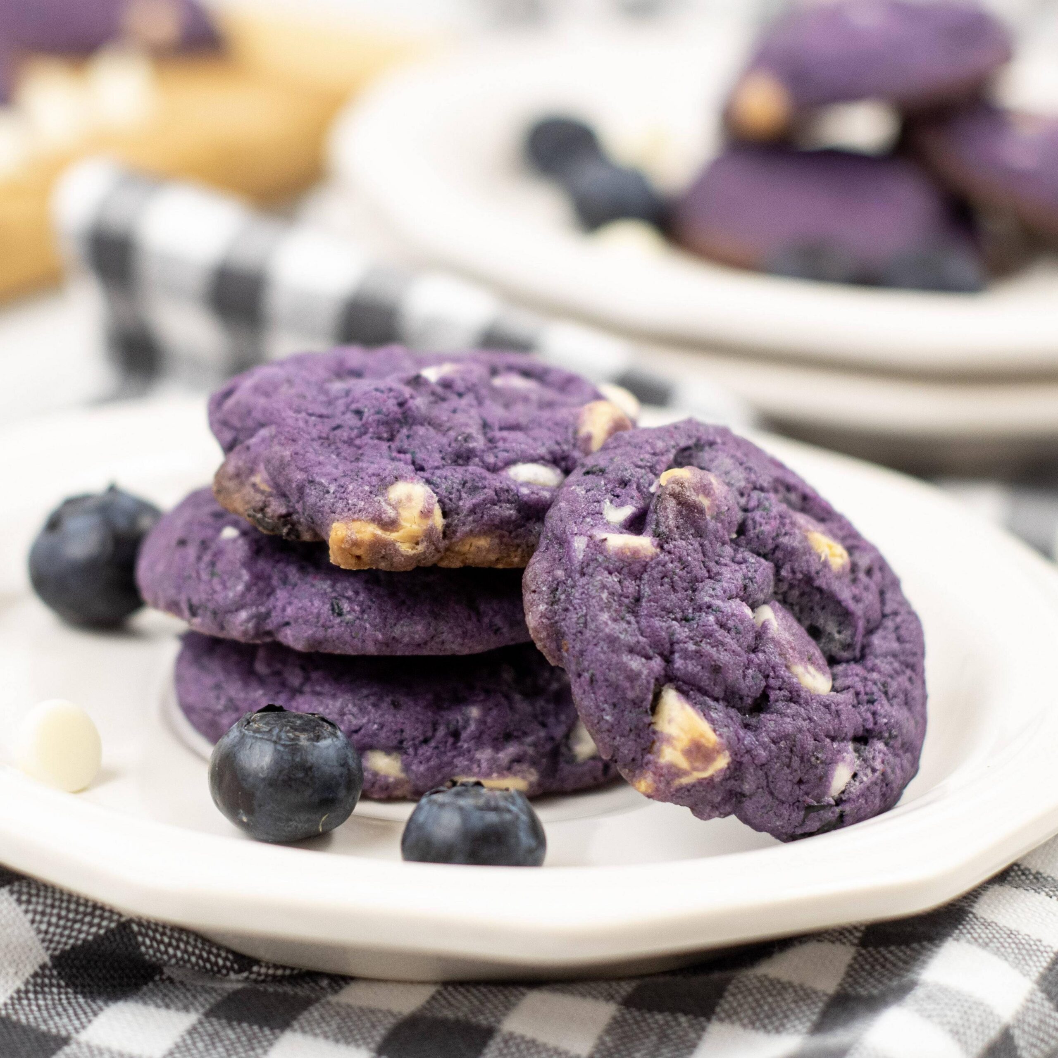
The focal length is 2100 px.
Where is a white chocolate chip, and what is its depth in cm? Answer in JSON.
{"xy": [378, 537], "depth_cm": 20.6}
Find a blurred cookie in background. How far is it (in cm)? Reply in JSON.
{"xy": [828, 219], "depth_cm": 36.4}
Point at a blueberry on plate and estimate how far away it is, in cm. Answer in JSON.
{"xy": [284, 775], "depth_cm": 20.5}
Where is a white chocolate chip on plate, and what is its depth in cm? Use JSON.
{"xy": [58, 745], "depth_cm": 21.8}
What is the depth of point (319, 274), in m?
0.335
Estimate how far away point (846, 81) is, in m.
0.361
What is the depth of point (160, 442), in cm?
28.8
